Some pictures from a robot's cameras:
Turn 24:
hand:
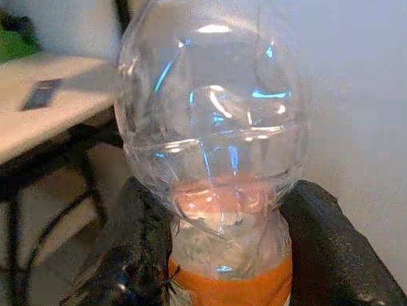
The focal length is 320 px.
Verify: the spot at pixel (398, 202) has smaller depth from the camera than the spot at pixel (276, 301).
No
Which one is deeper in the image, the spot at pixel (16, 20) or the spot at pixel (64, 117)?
The spot at pixel (16, 20)
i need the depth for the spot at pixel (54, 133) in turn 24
43.5 cm
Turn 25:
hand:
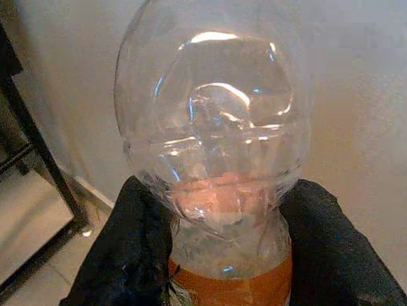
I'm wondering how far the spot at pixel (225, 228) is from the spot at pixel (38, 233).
85.3 cm
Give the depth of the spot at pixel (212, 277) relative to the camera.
6.8 cm
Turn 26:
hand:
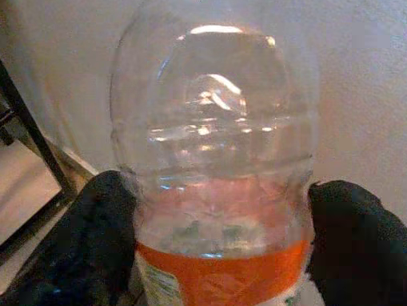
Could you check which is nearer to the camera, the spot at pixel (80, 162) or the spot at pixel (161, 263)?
The spot at pixel (161, 263)
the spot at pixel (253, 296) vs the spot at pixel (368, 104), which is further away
The spot at pixel (368, 104)
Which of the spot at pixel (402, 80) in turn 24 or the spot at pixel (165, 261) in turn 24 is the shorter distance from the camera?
The spot at pixel (165, 261) in turn 24
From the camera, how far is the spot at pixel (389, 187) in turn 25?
21.5 cm
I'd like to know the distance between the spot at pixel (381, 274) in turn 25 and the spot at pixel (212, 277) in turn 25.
3.3 cm
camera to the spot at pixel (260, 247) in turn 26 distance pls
7.5 cm
